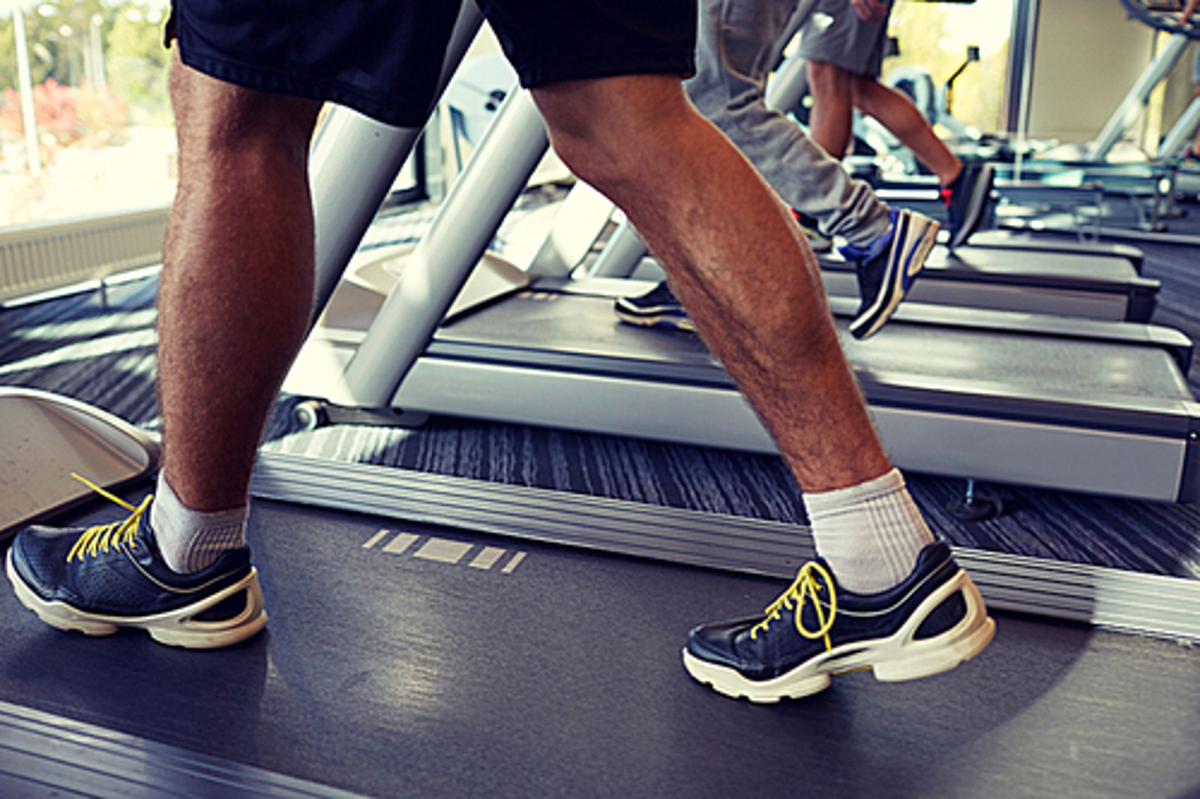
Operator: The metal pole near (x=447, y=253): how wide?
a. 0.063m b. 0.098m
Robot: b. 0.098m
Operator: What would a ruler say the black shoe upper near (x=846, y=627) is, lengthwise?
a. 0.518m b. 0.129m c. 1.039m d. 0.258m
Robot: d. 0.258m
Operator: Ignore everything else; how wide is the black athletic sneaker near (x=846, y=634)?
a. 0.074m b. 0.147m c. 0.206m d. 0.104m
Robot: d. 0.104m
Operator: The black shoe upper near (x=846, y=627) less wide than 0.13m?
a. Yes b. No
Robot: a. Yes
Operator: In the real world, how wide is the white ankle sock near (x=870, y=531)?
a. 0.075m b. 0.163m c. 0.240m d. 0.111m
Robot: d. 0.111m
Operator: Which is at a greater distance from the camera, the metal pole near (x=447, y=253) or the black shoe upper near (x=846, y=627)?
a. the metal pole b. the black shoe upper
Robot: a. the metal pole
